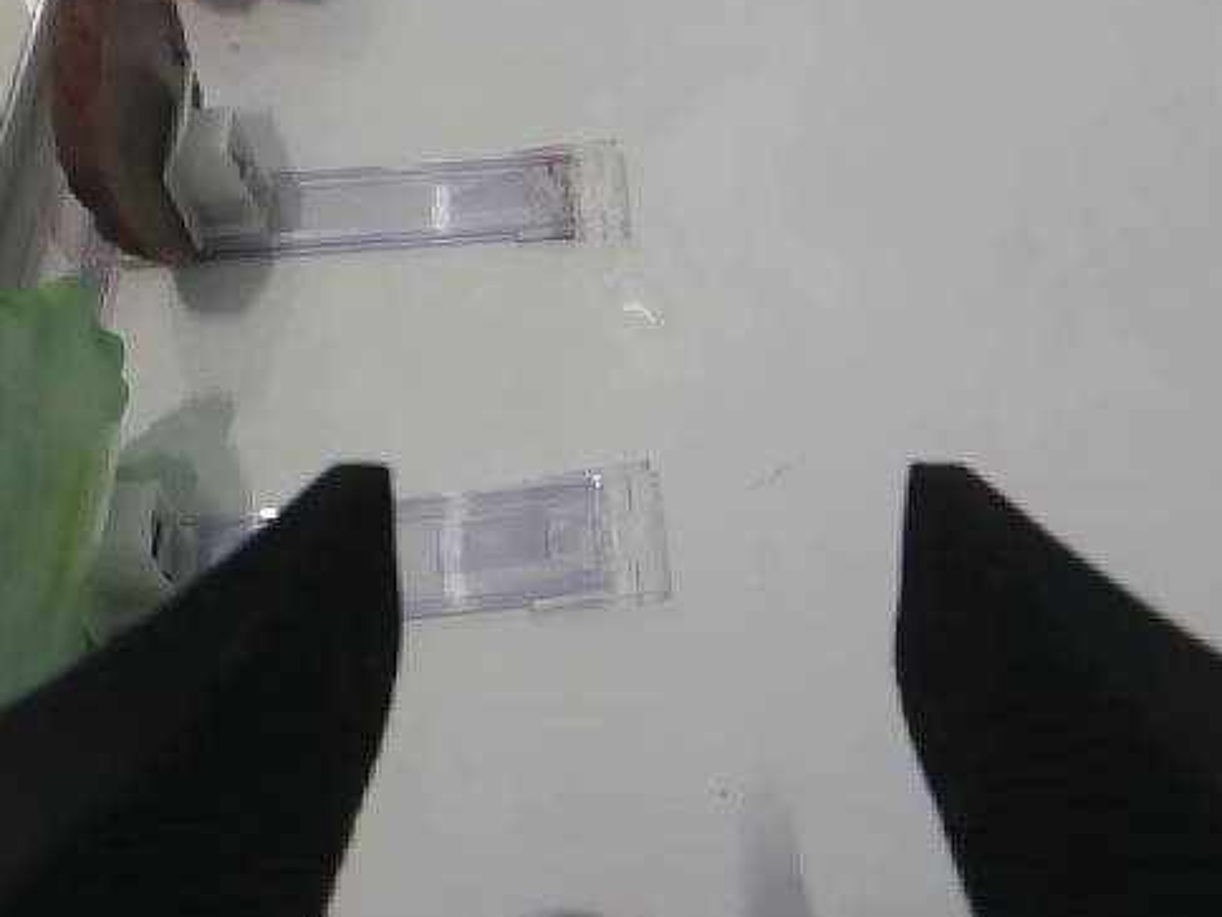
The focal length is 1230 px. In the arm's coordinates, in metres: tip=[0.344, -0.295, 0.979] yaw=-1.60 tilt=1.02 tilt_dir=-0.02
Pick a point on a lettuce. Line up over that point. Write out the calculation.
Lettuce: pixel (13, 483)
Going straight down, the gripper lands at: (654, 911)
Error right in the image ≈ -0.121 m
Error up in the image ≈ 0.057 m
Image right, in the arm's axes = (cos(yaw), sin(yaw)) = (cos(-1.60), sin(-1.60)) = (-0.029, -1.000)
Image up, in the arm's axes = (-sin(yaw), cos(yaw)) = (1.000, -0.029)
Move = error right · image right + error up · image up = -0.121 · (-0.029, -1.000) + 0.057 · (1.000, -0.029) = (0.061, 0.119) m
Target = tip + move = (0.344, -0.295) + (0.061, 0.119) = (0.405, -0.176) m
Length of the move = √(0.061² + 0.119²) = 0.134 m
Already lined up (within 0.02 m)? 0.134 ≥ 0.02, so no
